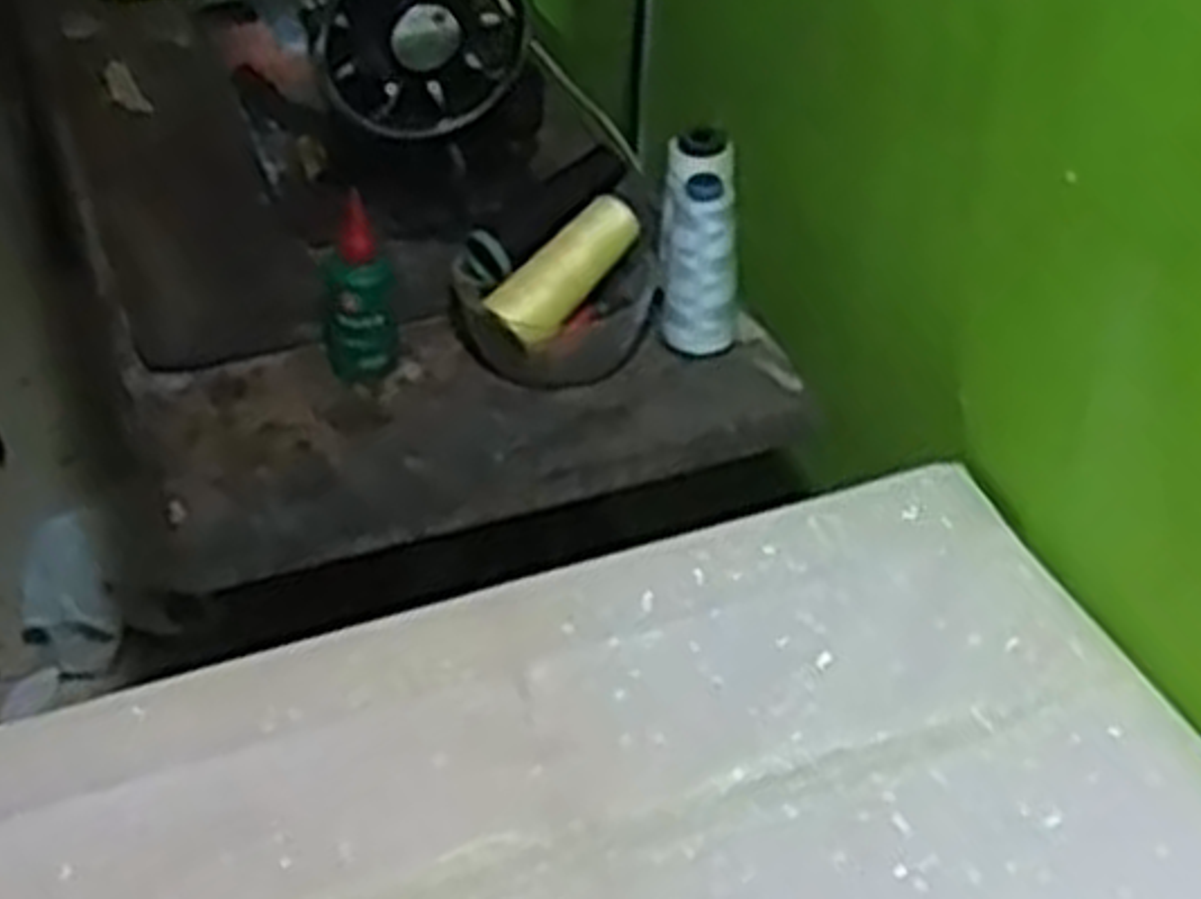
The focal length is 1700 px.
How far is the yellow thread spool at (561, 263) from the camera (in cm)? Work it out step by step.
Endpoints: (505, 330), (636, 212)
Actual size ≈ 10.5 cm
Size in the image = √((636 − 505)² + (330 − 212)²) = 176 px
Distance from the camera = focal length × actual size ÷ size in the image = 1700 × 10.5 ÷ 176 = 101.4 cm
